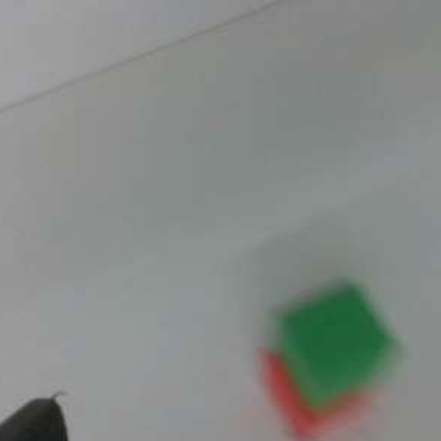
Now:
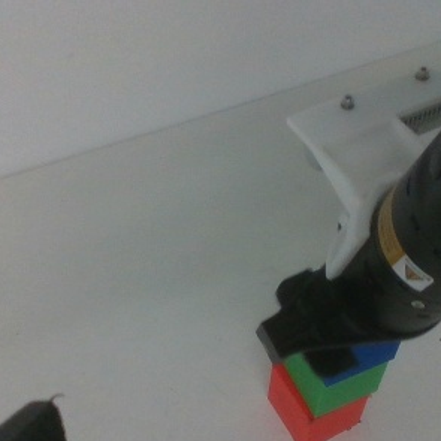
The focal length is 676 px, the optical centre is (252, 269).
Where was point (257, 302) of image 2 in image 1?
[253, 265]
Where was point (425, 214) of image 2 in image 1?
moved
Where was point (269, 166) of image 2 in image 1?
[262, 95]
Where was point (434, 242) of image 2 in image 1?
moved
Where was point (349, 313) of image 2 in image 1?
moved
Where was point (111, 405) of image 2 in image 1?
[87, 392]
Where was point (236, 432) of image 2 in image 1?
[226, 419]
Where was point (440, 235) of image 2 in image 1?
moved
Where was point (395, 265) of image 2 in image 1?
moved
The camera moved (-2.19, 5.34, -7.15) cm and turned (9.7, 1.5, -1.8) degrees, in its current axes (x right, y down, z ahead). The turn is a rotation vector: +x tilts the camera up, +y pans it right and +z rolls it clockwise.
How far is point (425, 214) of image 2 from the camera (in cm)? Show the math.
Match in image 1: it moved, so can't triangulate
Estimated depth ≈ 22.6 cm
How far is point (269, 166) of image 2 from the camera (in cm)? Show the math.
Match in image 1: (262, 95)
Lens distortion: small
Corrected for the turn = (262, 95) rotated by (-9.7, -1.5, 1.8) degrees = (248, 213)
Shift in y = 213 − 166 = 47 px
Pixels from centre = 213 − 269 = -56 px
Depth = (focal length × move down − pixels from centre × move ahead) ÷ shift = (676 × 5.34 − (-56) × (-7.15)) ÷ 47 = (3609.84 − 400.4) ÷ 47 = 3209.44 ÷ 47 = 68.3 cm
